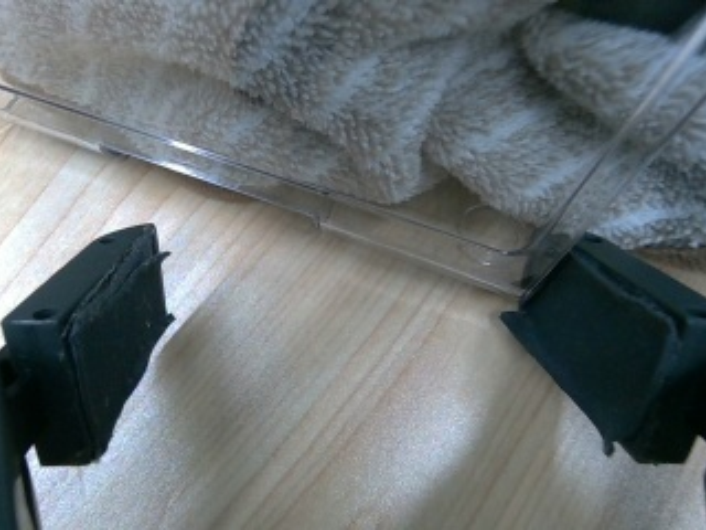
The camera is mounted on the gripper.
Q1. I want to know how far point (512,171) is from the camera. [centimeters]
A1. About 8.7 centimeters.

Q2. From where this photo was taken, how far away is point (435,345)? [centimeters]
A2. About 10.4 centimeters.

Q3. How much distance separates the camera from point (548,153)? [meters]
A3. About 0.085 meters.

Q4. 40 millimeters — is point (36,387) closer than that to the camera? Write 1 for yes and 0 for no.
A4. 0

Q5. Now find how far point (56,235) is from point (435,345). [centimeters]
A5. About 9.4 centimeters.

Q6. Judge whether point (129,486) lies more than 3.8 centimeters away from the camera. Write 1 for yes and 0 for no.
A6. 1

